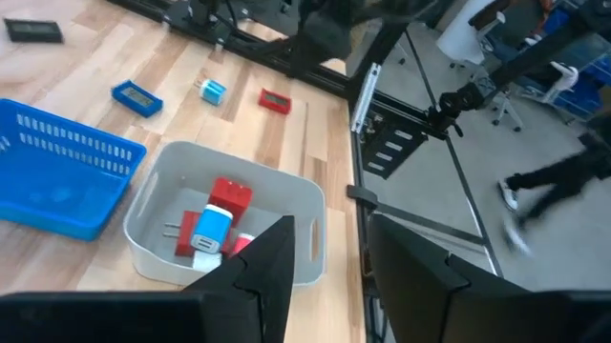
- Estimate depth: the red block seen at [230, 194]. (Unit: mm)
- Its depth is about 361 millimeters.
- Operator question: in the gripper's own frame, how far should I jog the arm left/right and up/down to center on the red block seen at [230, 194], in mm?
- You'd move 101 millimeters left and 90 millimeters down.
